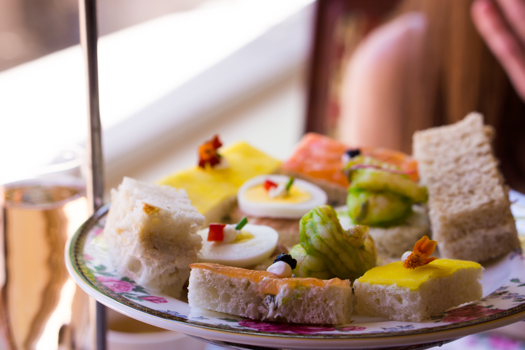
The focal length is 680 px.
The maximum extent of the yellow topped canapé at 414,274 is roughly 5 cm.
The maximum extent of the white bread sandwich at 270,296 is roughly 6 cm.
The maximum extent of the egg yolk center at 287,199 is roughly 4 cm.
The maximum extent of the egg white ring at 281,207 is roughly 5 cm.
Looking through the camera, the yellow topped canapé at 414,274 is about 26 cm away.
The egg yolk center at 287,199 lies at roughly 37 cm from the camera.
